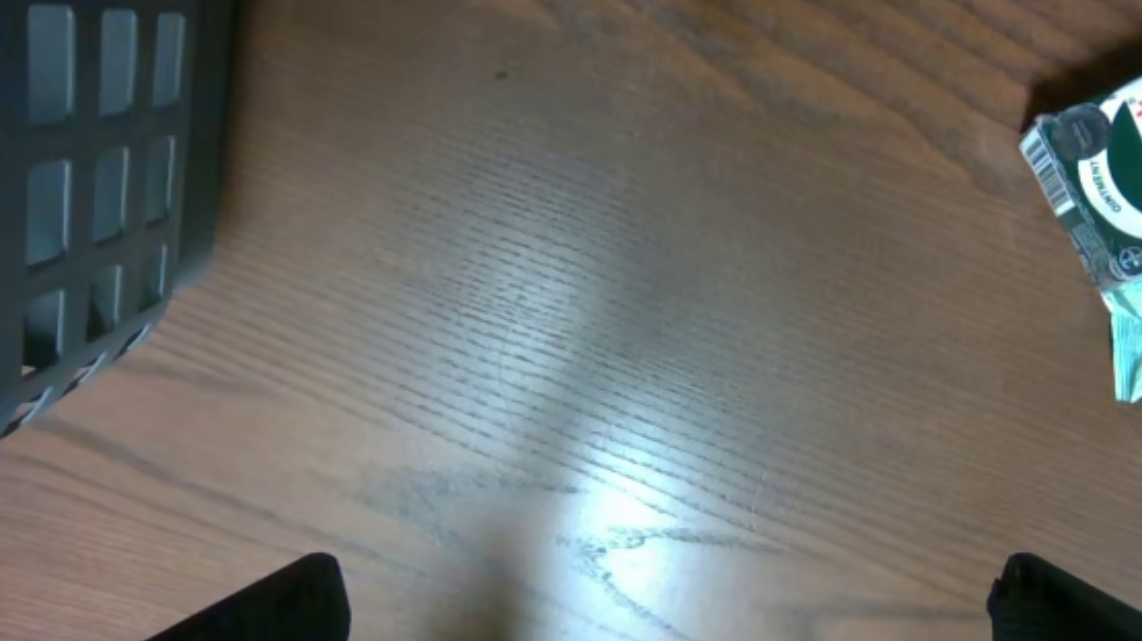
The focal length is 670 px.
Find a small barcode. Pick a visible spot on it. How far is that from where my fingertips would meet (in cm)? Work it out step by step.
Where the fingertips would meet: pixel (654, 595), depth ≈ 9.5 cm
Small barcode: pixel (1038, 155), depth ≈ 23.0 cm
Ahead = object depth - fingertip depth = 23.0 - 9.5 = 13.5 cm
Right of the fingertips ≈ 13.2 cm
Down from the fingertips ≈ -10.5 cm
Total distance = √(ahead² + right² + down²) = √(13.5² + 13.2² + (-10.5)²) = 21.6 cm
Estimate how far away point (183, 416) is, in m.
0.295
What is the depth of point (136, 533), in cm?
32.1
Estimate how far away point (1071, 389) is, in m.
0.281
